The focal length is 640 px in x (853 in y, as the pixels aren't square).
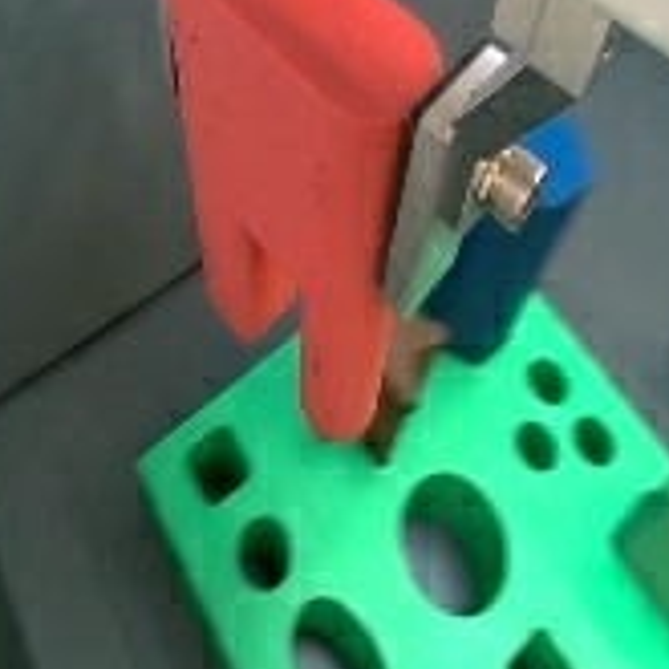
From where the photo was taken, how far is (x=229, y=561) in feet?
0.97

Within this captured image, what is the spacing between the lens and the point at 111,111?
360mm

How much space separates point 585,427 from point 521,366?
42 mm

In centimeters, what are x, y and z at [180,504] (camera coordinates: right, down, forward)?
(-7.4, 6.1, 30.2)

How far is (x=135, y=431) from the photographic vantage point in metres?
0.36

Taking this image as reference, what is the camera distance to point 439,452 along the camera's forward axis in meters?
0.34

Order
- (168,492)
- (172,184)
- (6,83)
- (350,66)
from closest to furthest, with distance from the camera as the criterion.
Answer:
(350,66) → (168,492) → (6,83) → (172,184)

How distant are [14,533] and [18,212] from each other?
0.13 meters

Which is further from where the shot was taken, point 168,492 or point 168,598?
point 168,598

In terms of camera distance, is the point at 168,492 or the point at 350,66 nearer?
the point at 350,66

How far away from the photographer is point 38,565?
1.069 ft

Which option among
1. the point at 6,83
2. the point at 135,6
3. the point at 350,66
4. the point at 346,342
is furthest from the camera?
the point at 135,6

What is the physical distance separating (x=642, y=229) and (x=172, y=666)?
0.40 m

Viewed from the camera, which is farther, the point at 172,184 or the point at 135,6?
the point at 172,184

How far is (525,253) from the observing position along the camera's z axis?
300 mm

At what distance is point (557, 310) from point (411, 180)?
356mm

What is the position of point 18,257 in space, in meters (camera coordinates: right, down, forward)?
(-0.182, -0.033, 0.345)

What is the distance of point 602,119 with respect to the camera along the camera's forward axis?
20.99 inches

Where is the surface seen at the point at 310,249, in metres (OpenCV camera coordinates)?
(-0.006, -0.014, 0.142)

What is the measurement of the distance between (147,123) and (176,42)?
0.25 metres

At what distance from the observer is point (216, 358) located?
0.39 metres

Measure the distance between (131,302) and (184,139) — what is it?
8.4cm

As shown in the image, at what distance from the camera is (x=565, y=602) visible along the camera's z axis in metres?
0.31
